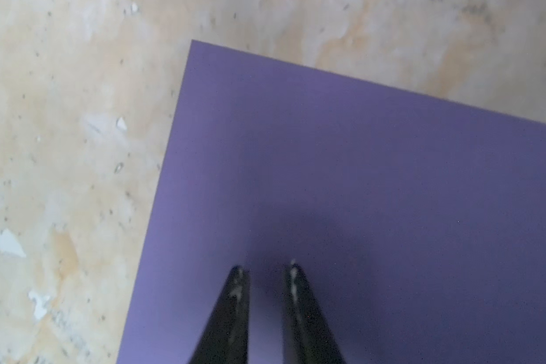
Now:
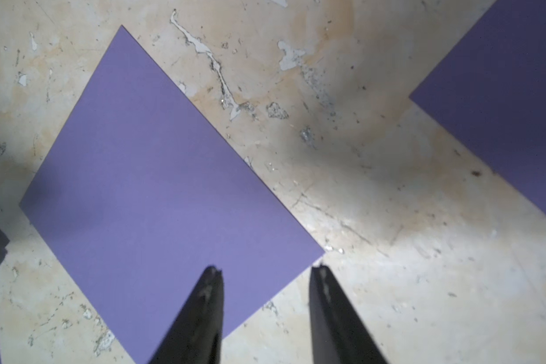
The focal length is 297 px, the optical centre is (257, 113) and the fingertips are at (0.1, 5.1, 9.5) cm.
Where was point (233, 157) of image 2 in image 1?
out of view
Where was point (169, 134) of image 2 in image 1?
out of view
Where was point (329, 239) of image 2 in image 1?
out of view
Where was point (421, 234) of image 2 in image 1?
out of view
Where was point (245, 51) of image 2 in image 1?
[5, 309]
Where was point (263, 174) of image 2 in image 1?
out of view
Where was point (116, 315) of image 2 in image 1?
out of view
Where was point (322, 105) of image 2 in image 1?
[77, 347]
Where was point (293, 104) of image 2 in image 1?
[54, 353]
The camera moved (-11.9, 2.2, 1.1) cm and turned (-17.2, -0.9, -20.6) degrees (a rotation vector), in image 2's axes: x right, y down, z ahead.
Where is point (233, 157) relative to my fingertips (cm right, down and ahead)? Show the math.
Match in image 1: out of view, so can't triangulate
Depth ≈ 14.4 cm
Right of the camera = (x − centre x) × depth ÷ focal length = (233 − 257) × 14.4 ÷ 297 = -1.2 cm
Down from the camera = (y − centre y) × depth ÷ focal length = (157 − 113) × 14.4 ÷ 297 = 2.1 cm
From the fingertips = (right, down, depth) − fingertips = (-1.2, 2.1, 14.4) − (0.1, 5.1, 9.5) = (-1.3, -3.0, 4.9) cm
Would the fingertips close on that exact spot? no
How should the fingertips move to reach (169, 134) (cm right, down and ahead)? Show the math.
Match in image 1: out of view, so can't triangulate
Depth ≈ 15.4 cm
Right of the camera = (x − centre x) × depth ÷ focal length = (169 − 257) × 15.4 ÷ 297 = -4.6 cm
Down from the camera = (y − centre y) × depth ÷ focal length = (134 − 113) × 15.4 ÷ 297 = 1.1 cm
From the fingertips = (right, down, depth) − fingertips = (-4.6, 1.1, 15.4) − (0.1, 5.1, 9.5) = (-4.7, -4.0, 5.9) cm
Would the fingertips close on that exact spot? no
